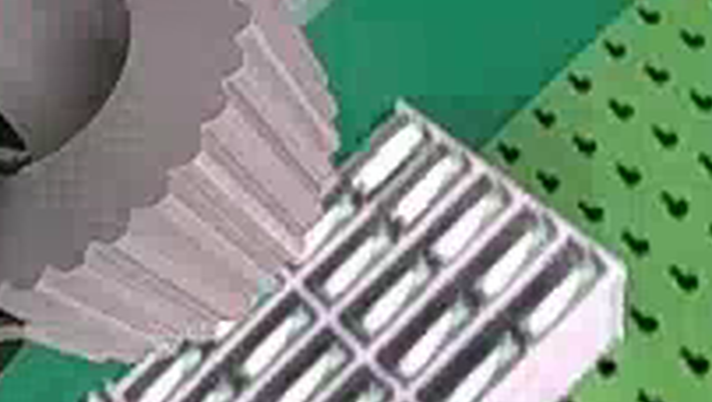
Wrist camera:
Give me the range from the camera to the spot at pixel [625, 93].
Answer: roughly 74.1 cm
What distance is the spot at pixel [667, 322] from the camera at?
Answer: roughly 63.2 cm
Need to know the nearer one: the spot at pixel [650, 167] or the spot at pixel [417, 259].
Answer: the spot at pixel [417, 259]
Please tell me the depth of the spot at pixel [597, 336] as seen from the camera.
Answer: roughly 57.6 cm
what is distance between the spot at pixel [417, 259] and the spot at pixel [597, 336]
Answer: roughly 15.3 cm
